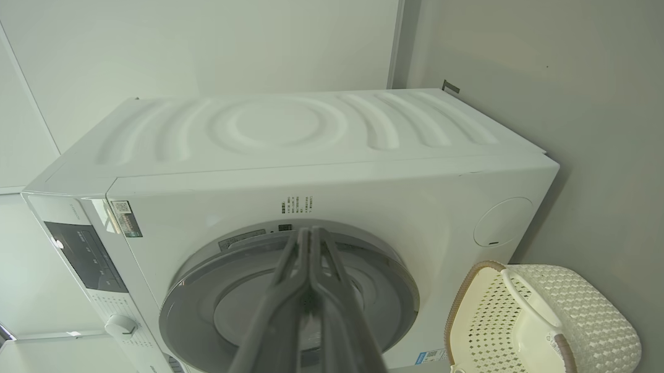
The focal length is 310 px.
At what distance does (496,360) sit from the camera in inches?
23.78

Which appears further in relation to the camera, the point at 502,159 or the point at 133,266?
the point at 502,159

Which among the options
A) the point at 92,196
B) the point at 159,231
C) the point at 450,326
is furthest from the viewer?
the point at 450,326

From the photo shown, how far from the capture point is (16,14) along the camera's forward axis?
0.721m

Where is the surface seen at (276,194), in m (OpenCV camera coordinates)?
(-0.077, 0.011, 0.419)

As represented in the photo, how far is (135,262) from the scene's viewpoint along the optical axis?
431mm

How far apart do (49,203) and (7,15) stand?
2.485 feet

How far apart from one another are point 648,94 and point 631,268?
0.741ft

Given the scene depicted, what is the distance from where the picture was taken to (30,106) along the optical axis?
0.815m

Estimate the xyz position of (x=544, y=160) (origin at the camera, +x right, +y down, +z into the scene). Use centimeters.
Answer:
(33.2, -4.0, 49.8)

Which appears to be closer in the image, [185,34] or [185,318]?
[185,318]

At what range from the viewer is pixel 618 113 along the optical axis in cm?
42.8

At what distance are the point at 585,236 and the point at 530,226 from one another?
0.337 ft

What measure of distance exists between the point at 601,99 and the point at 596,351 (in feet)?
1.117

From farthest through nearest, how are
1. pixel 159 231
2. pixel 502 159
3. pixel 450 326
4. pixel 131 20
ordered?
pixel 131 20, pixel 450 326, pixel 502 159, pixel 159 231

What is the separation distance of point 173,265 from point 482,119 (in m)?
0.632

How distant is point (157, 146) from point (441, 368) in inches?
39.10

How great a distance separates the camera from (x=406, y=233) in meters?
0.504

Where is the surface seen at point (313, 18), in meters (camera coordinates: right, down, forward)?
(-0.055, -0.477, 0.884)

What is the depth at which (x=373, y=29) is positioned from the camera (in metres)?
0.928

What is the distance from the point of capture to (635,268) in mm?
409

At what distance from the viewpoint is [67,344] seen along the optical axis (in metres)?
1.202

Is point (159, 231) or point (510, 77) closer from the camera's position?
point (159, 231)
